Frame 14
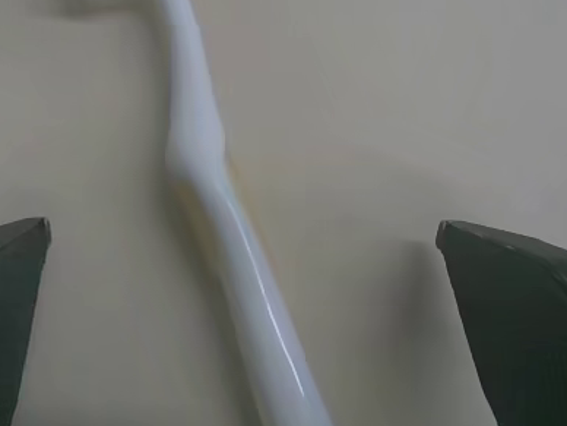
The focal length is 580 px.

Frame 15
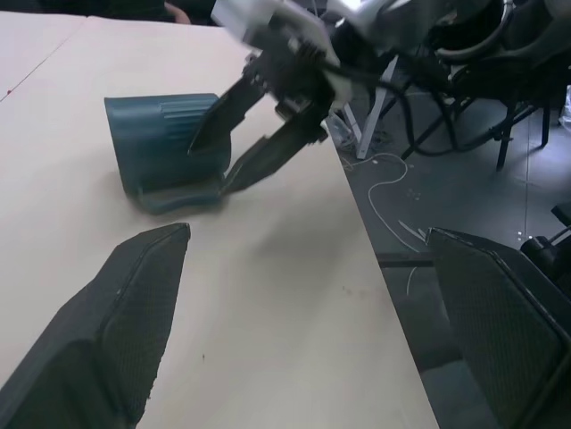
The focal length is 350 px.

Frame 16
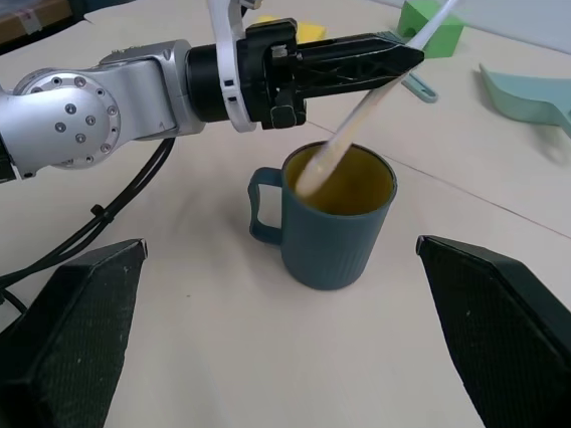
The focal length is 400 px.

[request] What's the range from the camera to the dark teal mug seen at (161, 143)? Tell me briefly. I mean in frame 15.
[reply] Its depth is about 11.1 in.
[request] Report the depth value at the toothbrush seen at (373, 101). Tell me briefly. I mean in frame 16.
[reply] About 9.7 in.
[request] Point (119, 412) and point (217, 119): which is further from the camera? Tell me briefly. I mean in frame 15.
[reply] point (217, 119)
